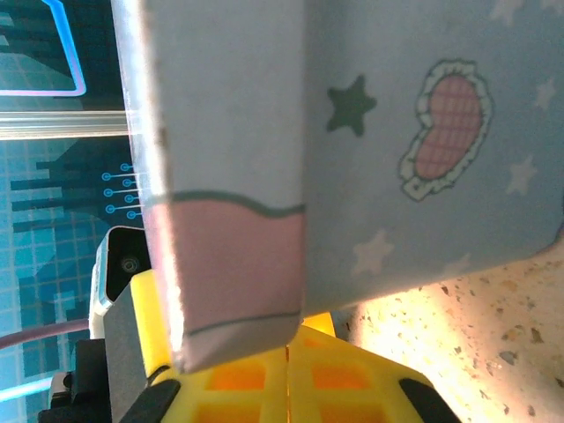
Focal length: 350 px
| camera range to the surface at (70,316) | 65 centimeters |
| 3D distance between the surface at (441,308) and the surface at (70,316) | 73 centimeters |
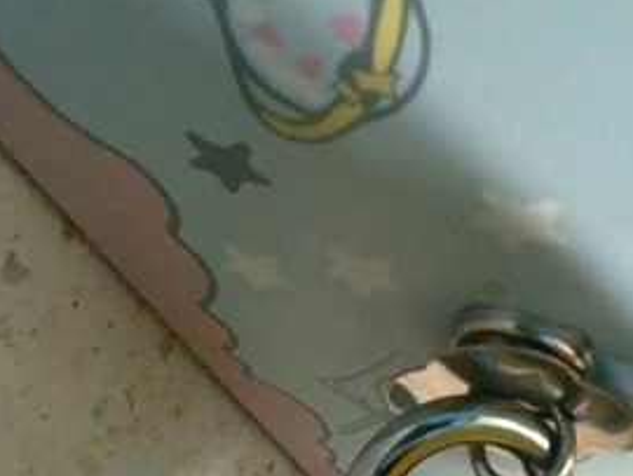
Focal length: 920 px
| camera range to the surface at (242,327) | 10 centimeters |
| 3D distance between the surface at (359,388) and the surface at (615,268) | 4 centimeters |
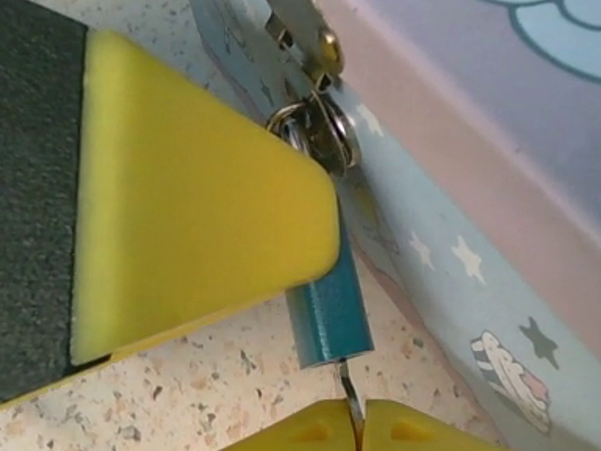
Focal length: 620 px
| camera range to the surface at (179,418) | 16 centimeters |
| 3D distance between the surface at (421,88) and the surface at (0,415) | 17 centimeters |
